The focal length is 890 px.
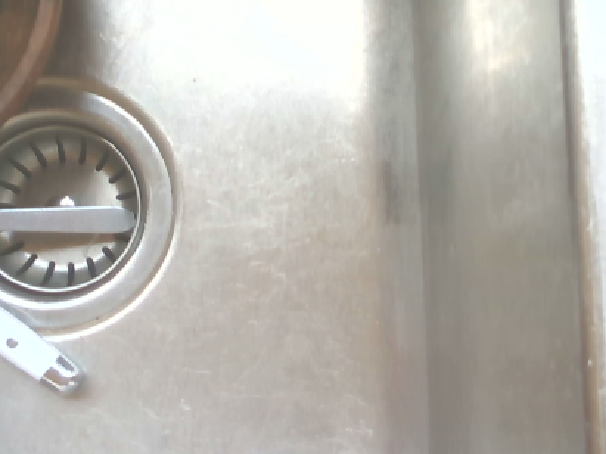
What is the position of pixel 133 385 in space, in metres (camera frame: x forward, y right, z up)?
(0.399, -0.075, -0.070)

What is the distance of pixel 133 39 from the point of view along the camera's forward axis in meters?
0.40

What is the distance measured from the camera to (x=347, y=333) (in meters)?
0.40

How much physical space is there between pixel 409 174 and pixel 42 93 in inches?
6.62

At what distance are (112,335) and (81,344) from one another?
1.4 cm

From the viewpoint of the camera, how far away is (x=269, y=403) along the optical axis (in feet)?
1.31

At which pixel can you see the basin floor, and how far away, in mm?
[297,294], 402 mm

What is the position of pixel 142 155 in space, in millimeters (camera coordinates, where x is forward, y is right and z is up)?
(401, -73, 32)

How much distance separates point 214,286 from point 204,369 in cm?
3.7

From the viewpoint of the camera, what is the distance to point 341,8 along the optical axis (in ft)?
1.33

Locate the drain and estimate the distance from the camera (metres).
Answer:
[64, 254], 0.403 metres

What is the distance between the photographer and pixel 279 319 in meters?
0.40

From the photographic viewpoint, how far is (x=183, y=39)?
40.3 cm

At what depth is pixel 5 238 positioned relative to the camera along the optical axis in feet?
1.32

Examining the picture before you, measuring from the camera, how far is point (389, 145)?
1.313ft

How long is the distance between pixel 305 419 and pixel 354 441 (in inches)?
0.93
